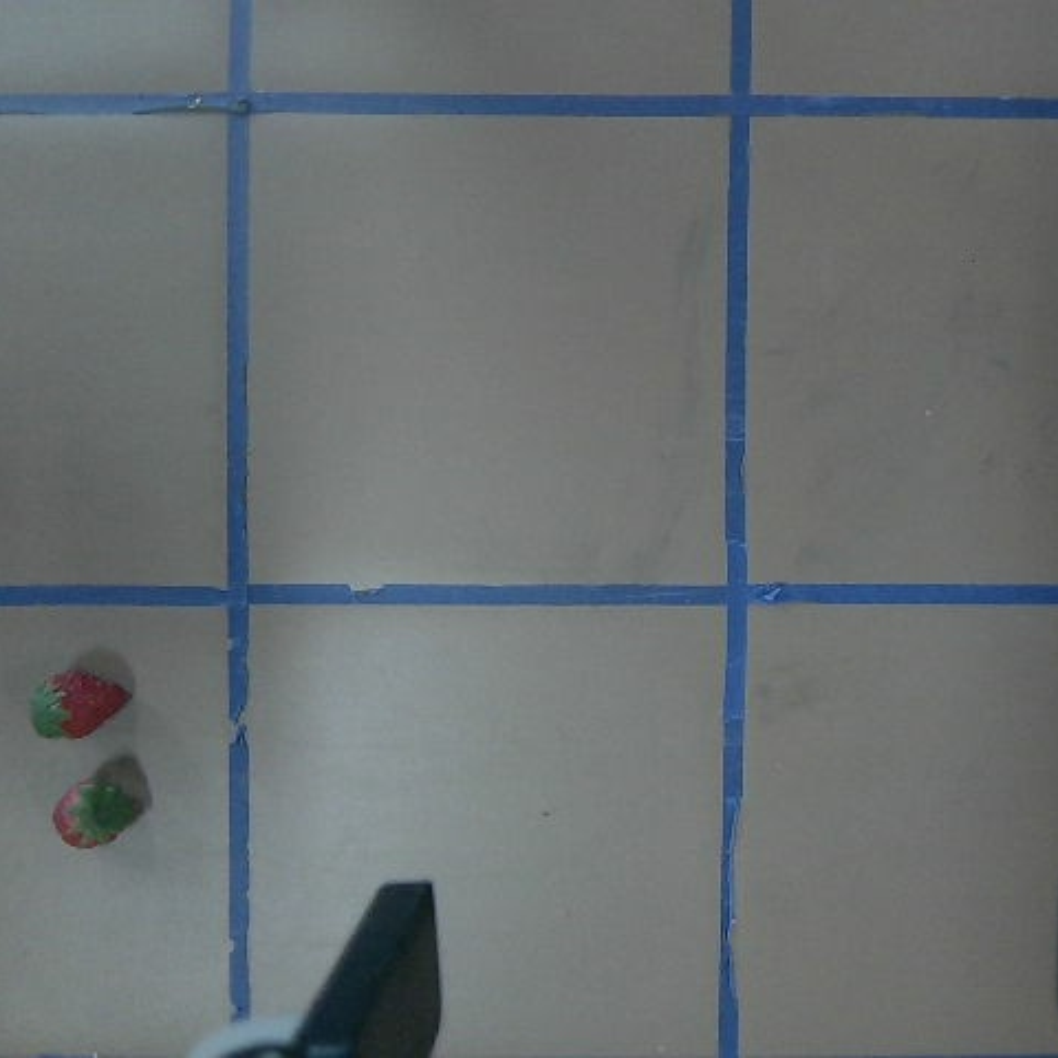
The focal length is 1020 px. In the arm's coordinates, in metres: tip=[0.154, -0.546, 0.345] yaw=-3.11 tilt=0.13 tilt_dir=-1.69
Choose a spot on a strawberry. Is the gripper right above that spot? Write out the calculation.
Strawberry: pixel (71, 704)
Where the gripper would land: (684, 668)
Gap right in the image ~ -0.286 m
Gap up in the image ~ -0.007 m
Image right, in the arm's axes = (cos(yaw), sin(yaw)) = (cos(-3.11), sin(-3.11)) = (-1.000, -0.032)
Image up, in the arm's axes = (-sin(yaw), cos(yaw)) = (0.032, -1.000)
Move = gap right * image right + gap up * image up = -0.286 * (-1.000, -0.032) + (-0.007) * (0.032, -1.000) = (0.286, 0.016) m
Target = tip + move = (0.154, -0.546) + (0.286, 0.016) = (0.440, -0.530) m
Distance to move = sqrt(0.286**2 + 0.016**2) = 0.286 m
Lined up (within 0.02 m)? 0.286 >= 0.02, so no
